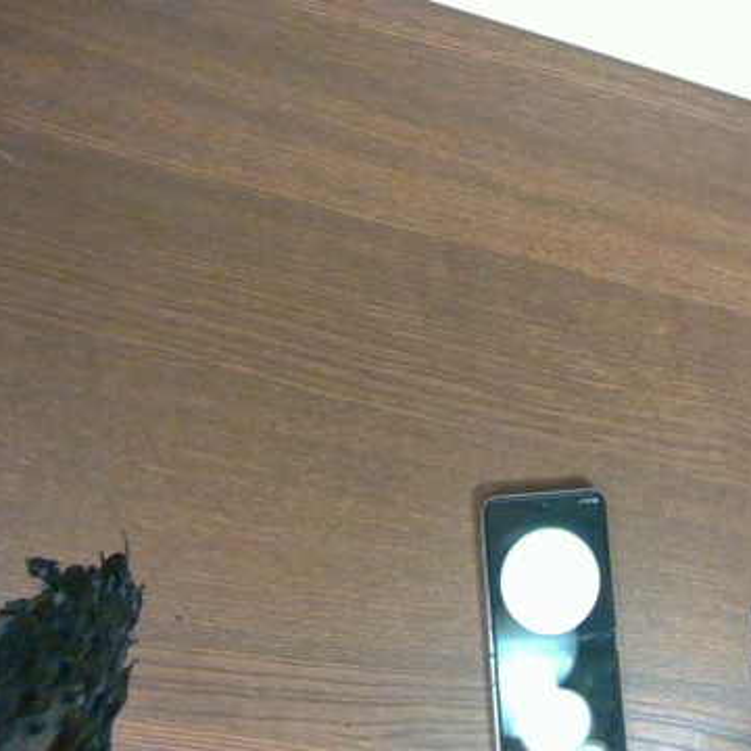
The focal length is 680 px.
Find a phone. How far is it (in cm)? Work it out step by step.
Location: (558, 712)
Edges: (489, 627), (614, 618)
Apparent size = √((614 − 489)² + (627 − 618)²) = 125 px
True size ≈ 7.1 cm
Depth = focal length × true size / apparent size = 680 × 7.1 / 125 = 38.6 cm
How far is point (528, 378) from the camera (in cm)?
39.2
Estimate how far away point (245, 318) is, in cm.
36.7
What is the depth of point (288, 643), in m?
0.35
